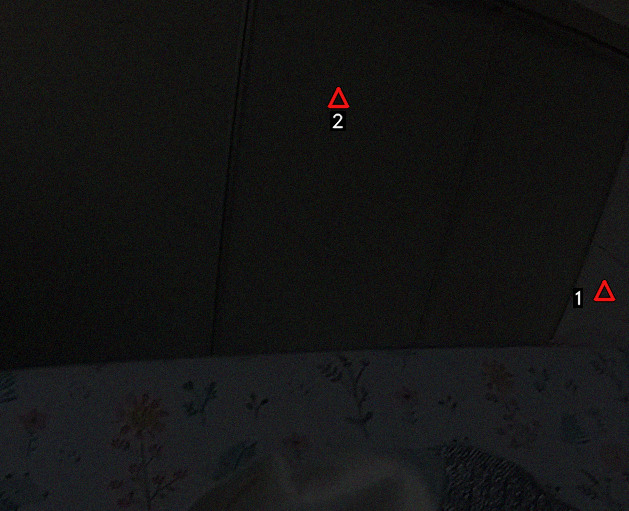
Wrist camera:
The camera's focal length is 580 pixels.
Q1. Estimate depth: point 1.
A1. about 112.8 centimetres

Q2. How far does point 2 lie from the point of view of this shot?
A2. about 84.5 centimetres

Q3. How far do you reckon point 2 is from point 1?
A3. about 69.3 centimetres

